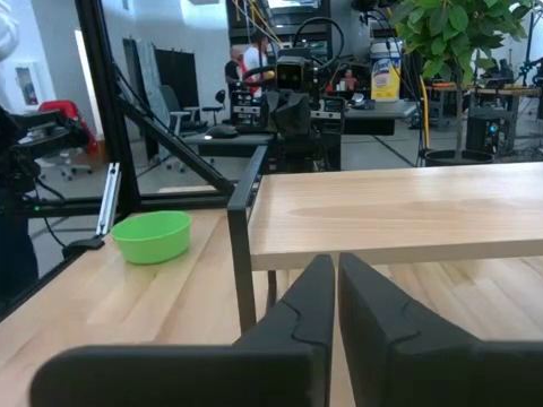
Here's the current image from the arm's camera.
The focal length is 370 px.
does the spot at (361, 48) sit further than 300 centimetres away from the lens no
How far off is the spot at (296, 129) from whoever took this picture (cm)? A rough figure will do. Reply in plain English. 55 centimetres from the camera.
Say how far the spot at (361, 48) is from the spot at (296, 129). (Unit: cm) A rough figure will do. Reply in plain English. Around 98 centimetres, point to point.
How much depth separates the spot at (109, 321) from the spot at (381, 123) (cm)? A rough figure will do. Reply in plain English. I'd say 58 centimetres.
Where along the depth axis is the spot at (96, 198), counting from the camera (cm)? A rough figure will do. Reply in plain English. Somewhere near 85 centimetres.
